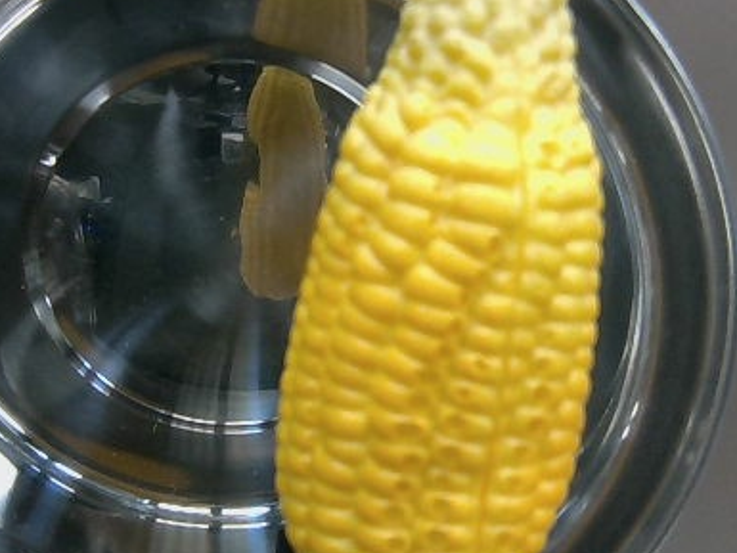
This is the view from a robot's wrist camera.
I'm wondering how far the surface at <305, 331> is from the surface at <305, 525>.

approx. 0.027 m

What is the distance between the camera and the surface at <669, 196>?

approx. 0.210 m

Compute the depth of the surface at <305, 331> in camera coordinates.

approx. 0.126 m

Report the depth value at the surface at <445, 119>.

approx. 0.113 m

